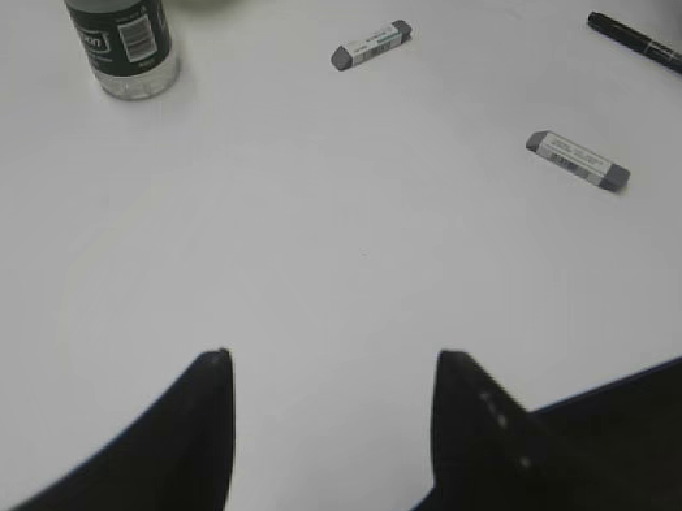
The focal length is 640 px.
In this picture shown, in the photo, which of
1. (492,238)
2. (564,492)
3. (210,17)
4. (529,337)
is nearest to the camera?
(564,492)

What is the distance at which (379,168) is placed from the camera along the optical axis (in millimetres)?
421

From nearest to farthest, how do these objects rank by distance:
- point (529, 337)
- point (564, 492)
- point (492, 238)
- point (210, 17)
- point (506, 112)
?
1. point (564, 492)
2. point (529, 337)
3. point (492, 238)
4. point (506, 112)
5. point (210, 17)

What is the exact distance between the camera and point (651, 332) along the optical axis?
1.203 ft

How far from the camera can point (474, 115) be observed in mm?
446

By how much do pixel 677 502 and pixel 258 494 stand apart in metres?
0.947

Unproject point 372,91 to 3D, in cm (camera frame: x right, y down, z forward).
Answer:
(2.3, -11.8, 45.5)

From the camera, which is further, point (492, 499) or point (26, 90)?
point (26, 90)

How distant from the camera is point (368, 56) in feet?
1.551

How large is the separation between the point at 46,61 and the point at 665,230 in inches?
17.34

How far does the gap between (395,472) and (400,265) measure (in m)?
0.117

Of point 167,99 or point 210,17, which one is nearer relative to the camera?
point 167,99

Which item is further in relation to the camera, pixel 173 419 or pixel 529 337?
pixel 529 337

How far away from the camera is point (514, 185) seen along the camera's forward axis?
41.6 cm

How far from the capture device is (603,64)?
47.2 centimetres

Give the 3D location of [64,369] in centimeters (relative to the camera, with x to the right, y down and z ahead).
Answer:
(-15.0, 6.2, 34.8)

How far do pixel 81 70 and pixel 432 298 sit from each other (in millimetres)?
304

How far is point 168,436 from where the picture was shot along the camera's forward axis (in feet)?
0.286

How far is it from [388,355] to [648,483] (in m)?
0.883

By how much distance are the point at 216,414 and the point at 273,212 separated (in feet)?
0.992

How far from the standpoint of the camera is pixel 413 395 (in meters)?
0.345

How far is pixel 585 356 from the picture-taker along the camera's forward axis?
359mm

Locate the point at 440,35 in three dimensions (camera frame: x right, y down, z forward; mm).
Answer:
(76, -168, 486)
